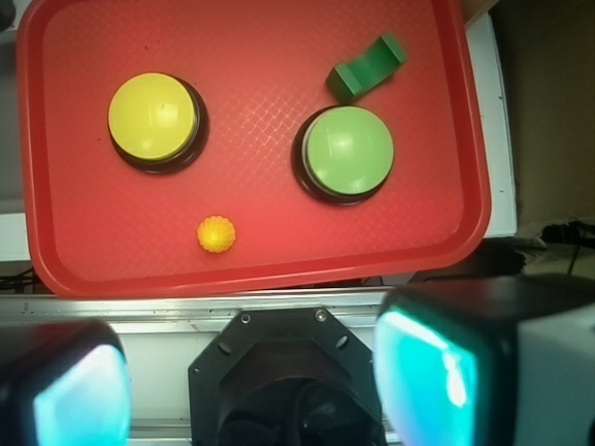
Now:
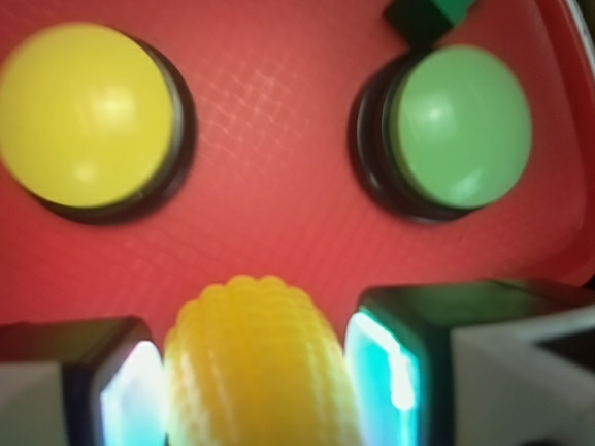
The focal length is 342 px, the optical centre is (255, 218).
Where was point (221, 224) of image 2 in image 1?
[212, 185]
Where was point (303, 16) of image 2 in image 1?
[277, 79]
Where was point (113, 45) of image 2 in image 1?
[172, 85]
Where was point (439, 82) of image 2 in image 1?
[336, 123]
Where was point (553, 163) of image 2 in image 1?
[434, 186]
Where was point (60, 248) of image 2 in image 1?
[125, 182]
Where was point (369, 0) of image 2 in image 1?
[318, 74]
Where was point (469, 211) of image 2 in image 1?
[351, 198]
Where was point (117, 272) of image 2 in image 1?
[151, 200]
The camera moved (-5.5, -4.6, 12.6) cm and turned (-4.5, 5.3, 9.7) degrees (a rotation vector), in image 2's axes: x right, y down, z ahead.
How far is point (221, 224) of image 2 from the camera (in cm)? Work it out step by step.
Match in image 1: (212, 185)
Lens distortion: small
Corrected for the turn = (212, 185) rotated by (4.5, -5.3, -9.7) degrees = (171, 168)
Shift in y = 168 - 224 = -56 px
Pixels from centre = 168 - 218 = -50 px
Depth = (focal length * move down - pixels from centre * move ahead) / shift = (342 * (-4.6) - (-50) * 12.6) / (-56) = (-1573.2 - (-630)) / (-56) = -943.2 / (-56) = 16.8 cm
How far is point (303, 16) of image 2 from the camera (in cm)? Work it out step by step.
Match in image 1: (277, 79)
Lens distortion: too large to triangulate
Depth: about 16.6 cm
